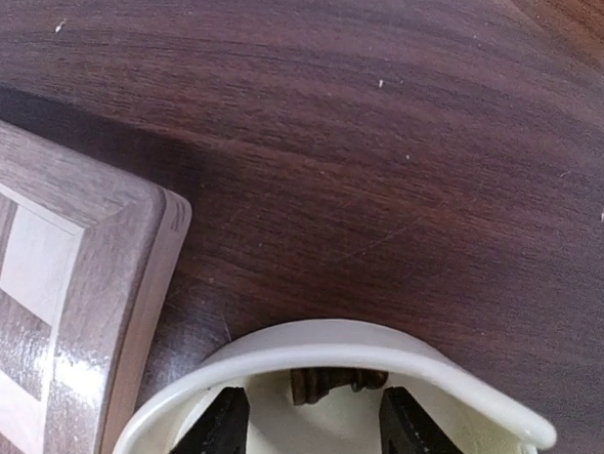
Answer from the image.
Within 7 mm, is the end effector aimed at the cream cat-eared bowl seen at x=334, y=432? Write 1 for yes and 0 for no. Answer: 0
